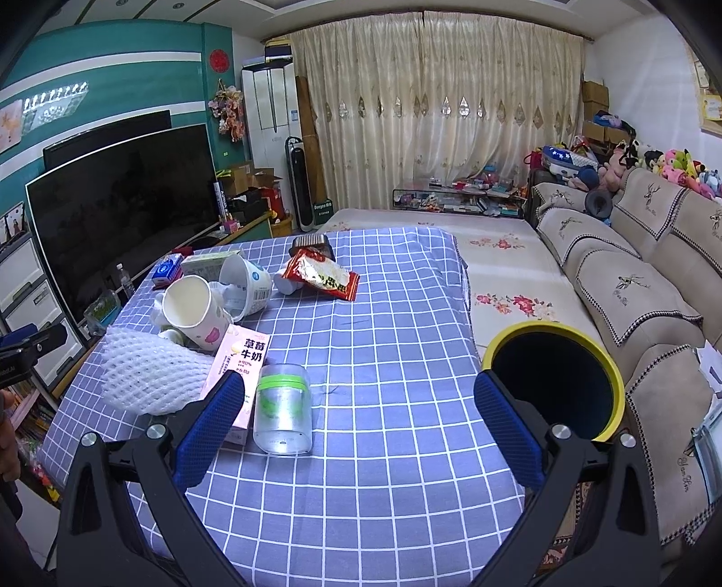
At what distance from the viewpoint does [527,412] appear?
2.78 inches

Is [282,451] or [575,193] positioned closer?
[282,451]

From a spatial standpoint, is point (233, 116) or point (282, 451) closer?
point (282, 451)

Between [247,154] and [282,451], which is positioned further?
[247,154]

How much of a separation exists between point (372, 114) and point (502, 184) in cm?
147.9

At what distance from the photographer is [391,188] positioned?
278.0 cm

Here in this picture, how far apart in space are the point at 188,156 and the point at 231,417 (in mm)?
2161

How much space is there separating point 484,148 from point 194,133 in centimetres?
260.6

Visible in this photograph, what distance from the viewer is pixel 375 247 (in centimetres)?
51.4

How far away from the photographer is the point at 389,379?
27.7 cm

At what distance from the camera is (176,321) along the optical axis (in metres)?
0.266

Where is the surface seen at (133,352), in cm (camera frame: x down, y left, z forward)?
(5.7, 22.5, 20.5)

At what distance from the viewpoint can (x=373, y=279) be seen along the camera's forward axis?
441mm

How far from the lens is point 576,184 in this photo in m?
1.539

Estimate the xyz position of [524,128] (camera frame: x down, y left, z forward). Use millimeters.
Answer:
(-1655, -1630, 2010)

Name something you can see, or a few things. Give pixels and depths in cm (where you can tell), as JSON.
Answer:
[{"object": "sofa", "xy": [640, 280]}, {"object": "green band", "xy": [283, 382]}, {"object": "floor mat", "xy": [505, 271], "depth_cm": 144.0}, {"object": "yellow-rimmed black bin", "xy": [554, 384], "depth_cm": 38.5}, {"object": "red snack bag", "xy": [322, 273], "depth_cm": 40.8}]

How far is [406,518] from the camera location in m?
0.158

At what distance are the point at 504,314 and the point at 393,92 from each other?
2380 mm
